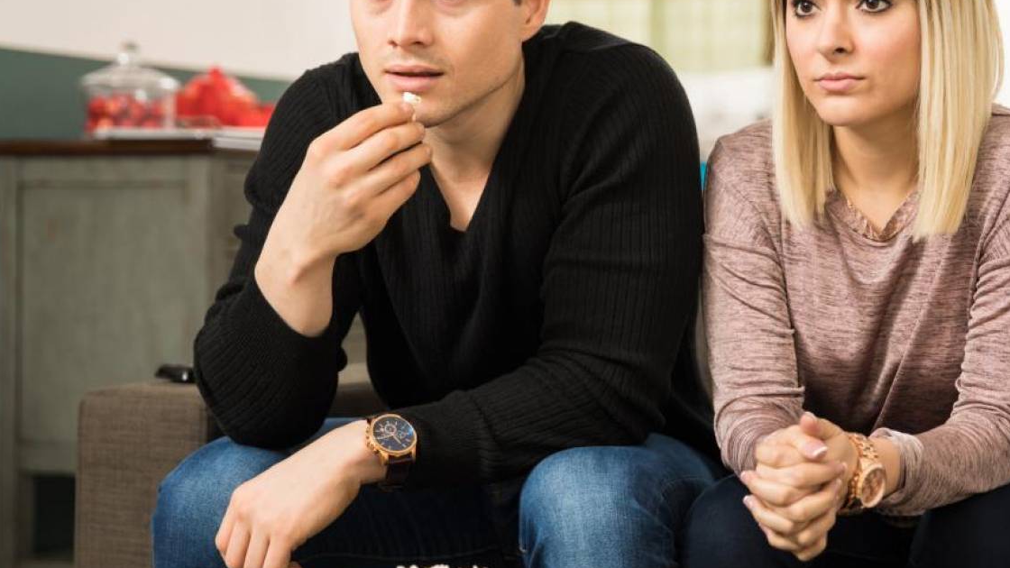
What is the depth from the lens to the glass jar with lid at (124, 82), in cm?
304.7
